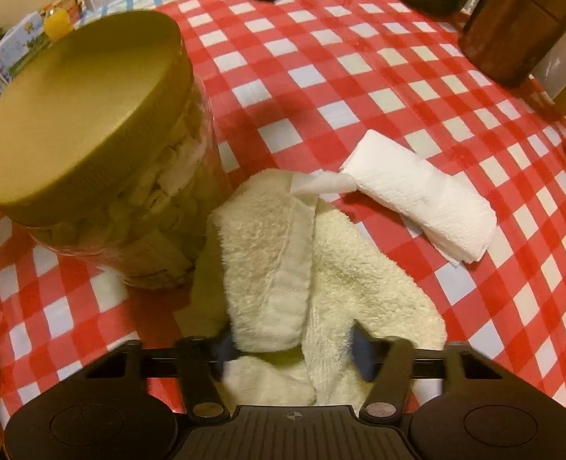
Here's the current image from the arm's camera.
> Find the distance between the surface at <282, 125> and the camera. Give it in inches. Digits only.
8.3
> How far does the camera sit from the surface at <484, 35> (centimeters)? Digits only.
24.3
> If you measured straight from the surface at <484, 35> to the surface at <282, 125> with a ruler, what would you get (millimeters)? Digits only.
304
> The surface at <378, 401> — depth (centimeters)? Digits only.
5.9
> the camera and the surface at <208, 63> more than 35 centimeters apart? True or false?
false
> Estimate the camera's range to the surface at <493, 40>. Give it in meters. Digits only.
0.237
